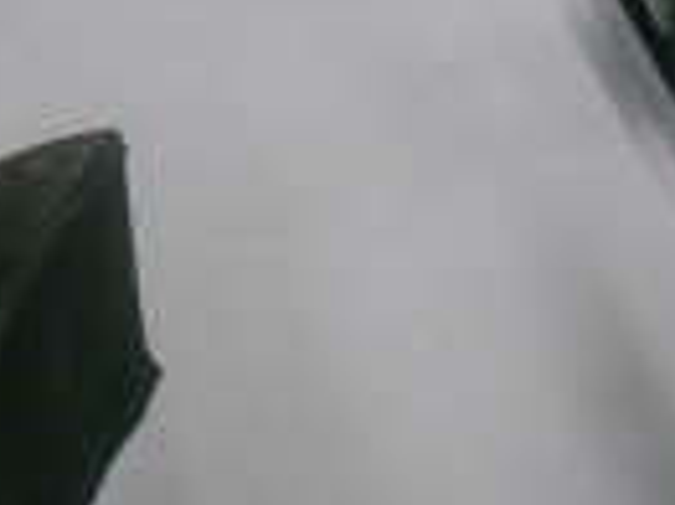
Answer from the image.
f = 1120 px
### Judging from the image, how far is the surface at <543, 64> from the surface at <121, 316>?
0.123 meters

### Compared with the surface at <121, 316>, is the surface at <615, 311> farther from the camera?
Yes

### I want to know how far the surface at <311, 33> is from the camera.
0.214 meters

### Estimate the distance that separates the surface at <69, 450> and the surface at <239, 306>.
0.107 meters

